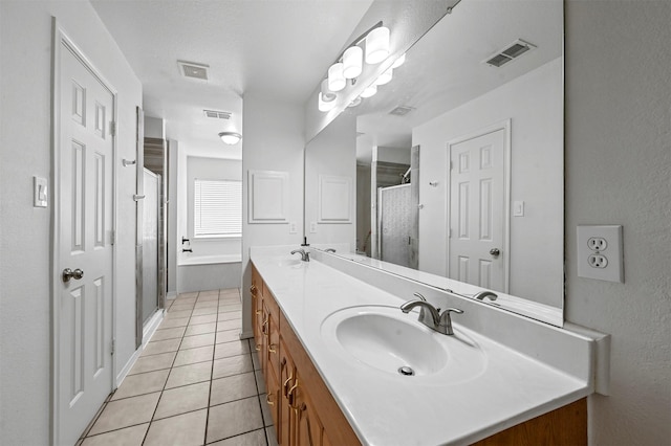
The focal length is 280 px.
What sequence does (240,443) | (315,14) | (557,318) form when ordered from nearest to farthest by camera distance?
(557,318) < (240,443) < (315,14)

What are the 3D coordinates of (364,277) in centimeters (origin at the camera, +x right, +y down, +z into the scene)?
(17, 32, 161)

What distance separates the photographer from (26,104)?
1.06 meters

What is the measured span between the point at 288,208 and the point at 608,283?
2.53m

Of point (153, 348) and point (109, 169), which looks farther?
point (153, 348)

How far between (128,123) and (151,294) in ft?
6.22

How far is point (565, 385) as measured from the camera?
605 mm

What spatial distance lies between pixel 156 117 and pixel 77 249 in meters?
2.43

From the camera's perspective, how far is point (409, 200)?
4.28 feet

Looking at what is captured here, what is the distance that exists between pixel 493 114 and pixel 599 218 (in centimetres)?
46

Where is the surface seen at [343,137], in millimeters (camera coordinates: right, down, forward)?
(60, -654, 2111)

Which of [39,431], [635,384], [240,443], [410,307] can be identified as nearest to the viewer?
[635,384]

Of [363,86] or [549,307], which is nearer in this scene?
[549,307]

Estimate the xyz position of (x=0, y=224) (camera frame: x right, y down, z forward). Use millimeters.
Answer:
(-1134, 5, 934)

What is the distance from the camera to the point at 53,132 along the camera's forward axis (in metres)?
1.21

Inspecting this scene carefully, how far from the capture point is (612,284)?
1.93ft

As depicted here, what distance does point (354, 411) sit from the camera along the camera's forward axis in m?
0.51

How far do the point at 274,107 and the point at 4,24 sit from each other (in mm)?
1996

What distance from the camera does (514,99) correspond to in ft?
2.75

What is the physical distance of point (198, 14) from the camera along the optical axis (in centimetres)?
168

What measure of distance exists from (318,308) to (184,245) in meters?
4.60

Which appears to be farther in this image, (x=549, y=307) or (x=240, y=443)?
(x=240, y=443)

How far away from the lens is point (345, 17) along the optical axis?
172cm
